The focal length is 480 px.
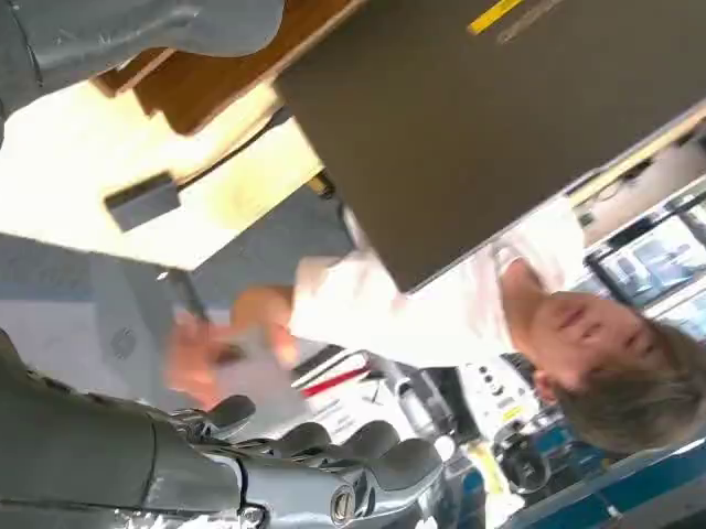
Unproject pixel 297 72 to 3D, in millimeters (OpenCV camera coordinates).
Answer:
(-49, -167, 410)

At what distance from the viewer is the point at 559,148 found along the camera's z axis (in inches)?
11.09

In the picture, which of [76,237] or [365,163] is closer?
[365,163]

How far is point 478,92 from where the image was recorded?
1.052ft

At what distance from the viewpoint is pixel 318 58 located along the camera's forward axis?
15.84 inches

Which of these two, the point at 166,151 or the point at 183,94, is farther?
the point at 166,151

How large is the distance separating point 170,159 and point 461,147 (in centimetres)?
29.6

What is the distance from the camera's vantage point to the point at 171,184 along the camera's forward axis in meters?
0.472

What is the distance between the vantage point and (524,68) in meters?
0.311

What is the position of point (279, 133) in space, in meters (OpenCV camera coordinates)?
(-0.085, -0.150, 0.544)

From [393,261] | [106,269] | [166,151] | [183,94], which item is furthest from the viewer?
[106,269]

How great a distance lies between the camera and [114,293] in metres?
1.797

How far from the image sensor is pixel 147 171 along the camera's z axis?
1.501 ft

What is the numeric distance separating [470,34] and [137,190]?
1.088ft

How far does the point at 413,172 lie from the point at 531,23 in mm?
123

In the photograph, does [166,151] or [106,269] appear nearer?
[166,151]

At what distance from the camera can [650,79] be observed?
0.274 metres

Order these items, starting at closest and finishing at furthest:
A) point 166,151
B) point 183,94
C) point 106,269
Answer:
point 183,94 → point 166,151 → point 106,269

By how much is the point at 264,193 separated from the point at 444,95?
1.181ft

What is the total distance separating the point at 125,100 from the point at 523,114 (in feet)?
0.969

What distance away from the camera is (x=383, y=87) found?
0.361 m

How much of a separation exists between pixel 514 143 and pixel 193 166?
33.6 centimetres

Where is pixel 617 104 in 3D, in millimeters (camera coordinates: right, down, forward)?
(145, -89, 277)
